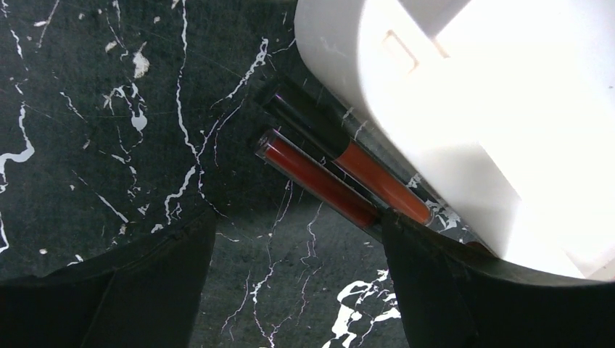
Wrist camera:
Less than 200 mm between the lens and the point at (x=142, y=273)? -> Yes.
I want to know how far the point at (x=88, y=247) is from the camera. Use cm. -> Around 14.8 cm.
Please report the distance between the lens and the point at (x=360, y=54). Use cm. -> Around 12.6 cm.
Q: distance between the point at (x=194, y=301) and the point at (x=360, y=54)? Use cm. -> Around 11.8 cm.
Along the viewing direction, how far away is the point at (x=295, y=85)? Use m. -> Around 0.129 m.
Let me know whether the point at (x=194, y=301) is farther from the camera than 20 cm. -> No.
